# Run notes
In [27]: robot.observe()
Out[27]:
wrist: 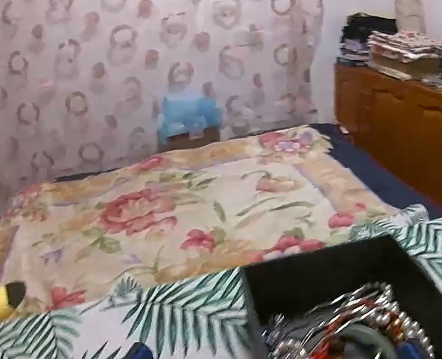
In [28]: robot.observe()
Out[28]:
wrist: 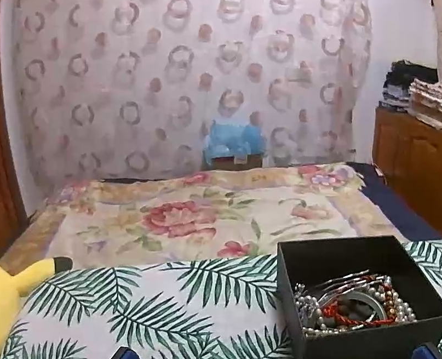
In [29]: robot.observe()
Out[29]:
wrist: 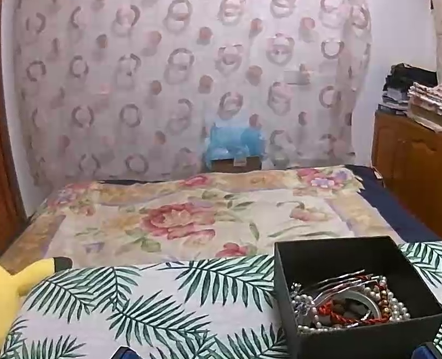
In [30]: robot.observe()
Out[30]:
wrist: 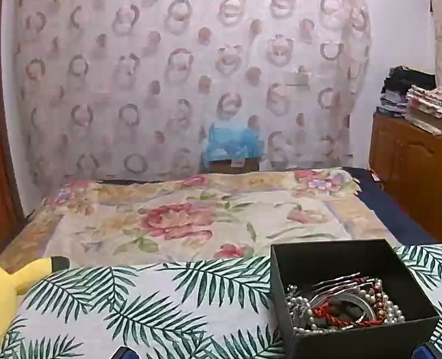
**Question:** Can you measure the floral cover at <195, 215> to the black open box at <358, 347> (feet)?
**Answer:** Straight line: 3.3 feet.

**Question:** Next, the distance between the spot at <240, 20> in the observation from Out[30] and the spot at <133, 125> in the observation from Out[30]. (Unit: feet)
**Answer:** About 3.0 feet, straight-line.

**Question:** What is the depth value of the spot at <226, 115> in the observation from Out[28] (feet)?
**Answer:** The depth is 7.0 feet.

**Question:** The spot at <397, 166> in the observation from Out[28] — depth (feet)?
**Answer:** Around 6.3 feet.

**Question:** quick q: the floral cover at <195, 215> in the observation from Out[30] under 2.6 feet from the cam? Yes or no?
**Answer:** No

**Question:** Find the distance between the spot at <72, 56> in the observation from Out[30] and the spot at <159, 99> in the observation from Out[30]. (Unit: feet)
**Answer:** That's roughly 2.1 feet.

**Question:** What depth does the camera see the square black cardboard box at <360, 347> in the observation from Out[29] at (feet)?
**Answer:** Its depth is about 0.7 feet.

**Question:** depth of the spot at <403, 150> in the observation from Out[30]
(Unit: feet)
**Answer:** About 6.1 feet.

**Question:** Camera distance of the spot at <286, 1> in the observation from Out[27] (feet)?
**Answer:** Approximately 6.1 feet.

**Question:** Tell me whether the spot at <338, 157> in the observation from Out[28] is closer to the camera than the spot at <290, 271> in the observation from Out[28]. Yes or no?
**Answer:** No

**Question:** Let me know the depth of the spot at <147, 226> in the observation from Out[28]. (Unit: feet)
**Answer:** Around 3.7 feet.

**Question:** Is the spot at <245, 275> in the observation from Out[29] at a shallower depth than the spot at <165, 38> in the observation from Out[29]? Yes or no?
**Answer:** Yes

